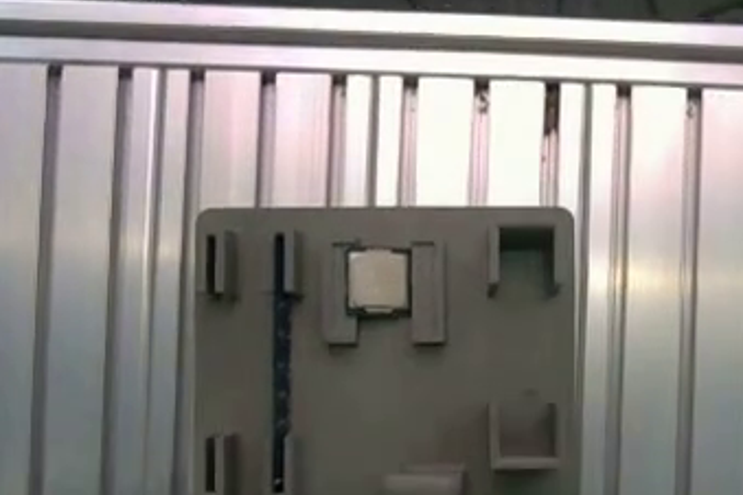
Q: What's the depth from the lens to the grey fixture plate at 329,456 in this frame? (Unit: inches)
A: Roughly 18.7 in.
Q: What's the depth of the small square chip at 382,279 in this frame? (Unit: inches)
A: Roughly 18.5 in.
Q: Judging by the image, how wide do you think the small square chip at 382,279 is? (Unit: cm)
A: Roughly 3.3 cm.
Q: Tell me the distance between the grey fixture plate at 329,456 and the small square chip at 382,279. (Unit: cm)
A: Roughly 10.0 cm.
